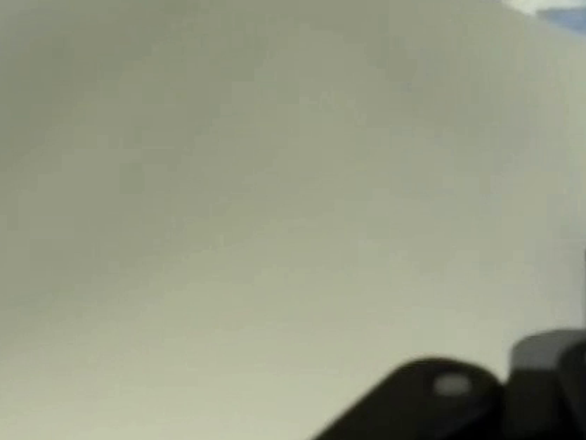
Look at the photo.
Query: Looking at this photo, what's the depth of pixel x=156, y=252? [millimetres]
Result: 200 millimetres.
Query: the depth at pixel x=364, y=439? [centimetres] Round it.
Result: 11 centimetres.
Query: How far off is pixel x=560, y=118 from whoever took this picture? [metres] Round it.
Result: 0.17 metres.
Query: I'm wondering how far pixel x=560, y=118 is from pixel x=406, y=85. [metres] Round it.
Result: 0.03 metres.
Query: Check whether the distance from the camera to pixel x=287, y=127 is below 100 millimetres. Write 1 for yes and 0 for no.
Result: 0
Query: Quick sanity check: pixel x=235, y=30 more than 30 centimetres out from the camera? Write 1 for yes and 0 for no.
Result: 0
